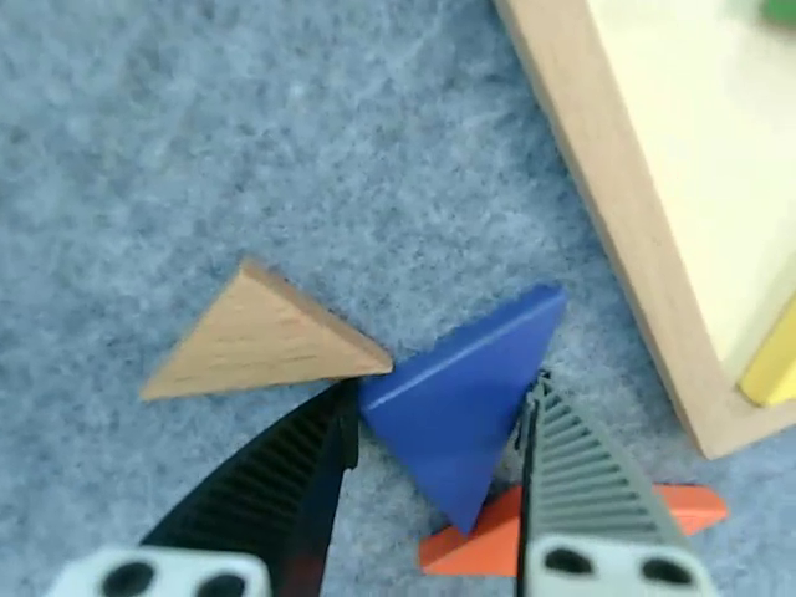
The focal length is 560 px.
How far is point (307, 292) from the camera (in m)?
0.106
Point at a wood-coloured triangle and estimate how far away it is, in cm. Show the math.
Pixel: (260, 338)
Opposite edges: (252, 258), (267, 385)
Size in the image = sqrt((267 - 252)^2 + (385 - 258)^2) = 128 px
Physical size: about 2.4 cm
Distance from the camera = focal length * physical size / size in the image = 560 * 2.4 / 128 = 10.5 cm
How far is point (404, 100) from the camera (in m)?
0.091
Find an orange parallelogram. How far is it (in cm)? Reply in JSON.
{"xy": [498, 547], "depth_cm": 13.2}
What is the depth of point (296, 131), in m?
0.092
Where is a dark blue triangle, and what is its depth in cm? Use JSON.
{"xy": [460, 398], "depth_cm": 11.2}
